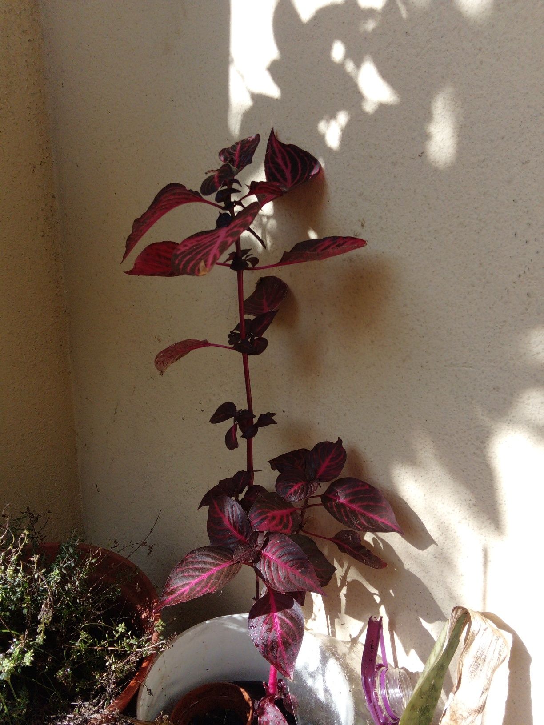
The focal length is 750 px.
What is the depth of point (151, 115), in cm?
100.2
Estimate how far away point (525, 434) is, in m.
0.71
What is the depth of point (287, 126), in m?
0.85
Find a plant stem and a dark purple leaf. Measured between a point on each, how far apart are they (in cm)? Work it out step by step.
Plant stem: pixel (244, 356), depth ≈ 85.5 cm
Dark purple leaf: pixel (160, 209), depth ≈ 74.3 cm
Gap in the image plane ≈ 16.6 cm
Depth gap = 85.5 - 74.3 = 11.2 cm
Total distance = √(gap in the image plane² + depth gap²) = √(16.6² + 11.2²) = 20.0 cm
